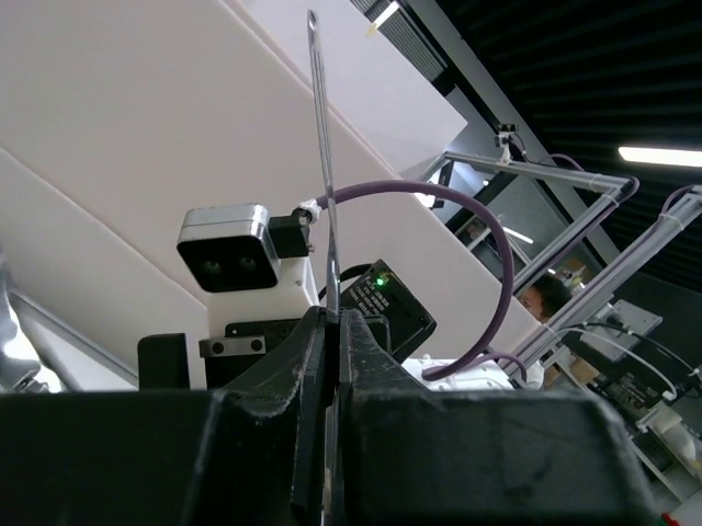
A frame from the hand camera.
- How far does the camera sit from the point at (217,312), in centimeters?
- 23.3 cm.
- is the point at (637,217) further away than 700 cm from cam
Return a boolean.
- False
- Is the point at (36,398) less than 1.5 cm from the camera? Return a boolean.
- False
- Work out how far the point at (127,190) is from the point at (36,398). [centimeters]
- 71.2 cm.
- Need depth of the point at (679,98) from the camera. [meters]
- 2.106 m.
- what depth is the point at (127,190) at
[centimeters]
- 65.5 cm.
